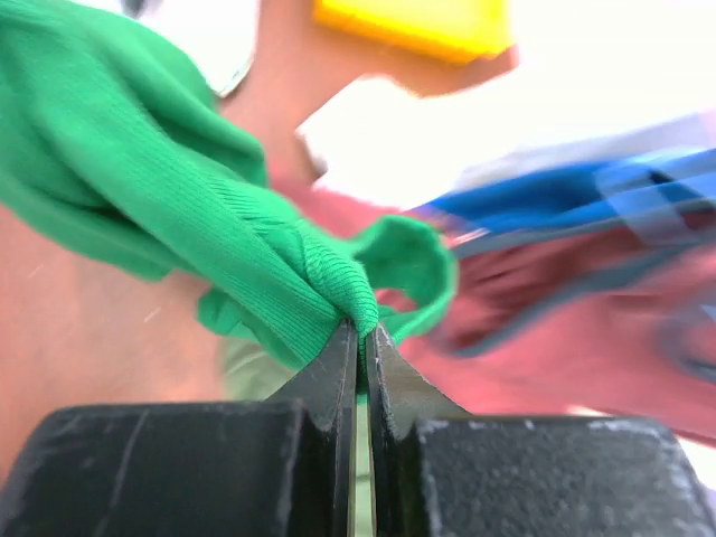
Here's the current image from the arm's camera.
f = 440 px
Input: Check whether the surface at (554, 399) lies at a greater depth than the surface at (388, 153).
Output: no
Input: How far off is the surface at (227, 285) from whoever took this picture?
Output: 5.4 inches
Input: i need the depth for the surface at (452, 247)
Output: 14.5 inches
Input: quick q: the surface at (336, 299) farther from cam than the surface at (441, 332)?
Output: no
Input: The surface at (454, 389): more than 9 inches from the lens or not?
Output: yes
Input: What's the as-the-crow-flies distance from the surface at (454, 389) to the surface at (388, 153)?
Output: 10.4 inches
